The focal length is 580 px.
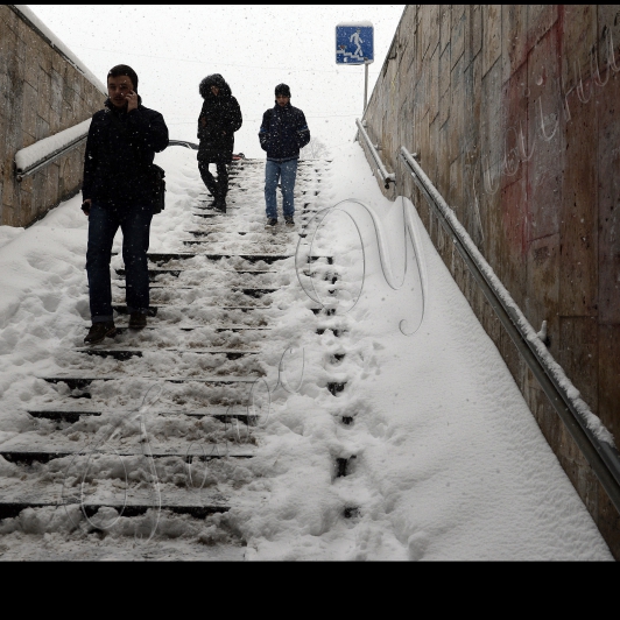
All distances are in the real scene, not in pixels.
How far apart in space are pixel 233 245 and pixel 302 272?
36.7 inches

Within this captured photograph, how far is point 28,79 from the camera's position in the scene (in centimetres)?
540

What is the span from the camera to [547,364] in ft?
7.68

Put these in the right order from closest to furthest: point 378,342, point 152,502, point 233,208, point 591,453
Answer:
1. point 591,453
2. point 152,502
3. point 378,342
4. point 233,208

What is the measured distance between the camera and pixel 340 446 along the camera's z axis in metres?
2.76

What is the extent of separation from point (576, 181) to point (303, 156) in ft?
24.2

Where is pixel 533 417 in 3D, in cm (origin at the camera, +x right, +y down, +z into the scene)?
(103, 50, 265)

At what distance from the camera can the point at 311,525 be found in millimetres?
2330

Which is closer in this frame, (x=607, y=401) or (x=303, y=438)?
(x=607, y=401)

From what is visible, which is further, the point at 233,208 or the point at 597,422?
the point at 233,208

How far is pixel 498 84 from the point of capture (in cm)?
321

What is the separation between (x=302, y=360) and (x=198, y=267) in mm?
1658

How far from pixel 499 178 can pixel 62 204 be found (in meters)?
4.74

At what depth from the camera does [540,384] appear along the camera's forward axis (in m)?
2.35

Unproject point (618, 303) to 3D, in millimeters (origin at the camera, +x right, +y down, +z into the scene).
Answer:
(1044, -21, 1919)

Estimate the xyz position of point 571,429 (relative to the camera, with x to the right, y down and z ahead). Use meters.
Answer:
(0.94, 0.43, 2.06)

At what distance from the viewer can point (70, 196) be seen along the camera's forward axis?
6494 mm

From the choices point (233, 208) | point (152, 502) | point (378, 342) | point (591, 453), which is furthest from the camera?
point (233, 208)

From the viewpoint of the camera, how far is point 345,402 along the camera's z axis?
10.1ft

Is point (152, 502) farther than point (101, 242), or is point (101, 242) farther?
point (101, 242)

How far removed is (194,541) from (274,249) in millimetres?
3207

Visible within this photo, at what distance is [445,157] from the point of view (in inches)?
176

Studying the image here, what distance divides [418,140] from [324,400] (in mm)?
3367
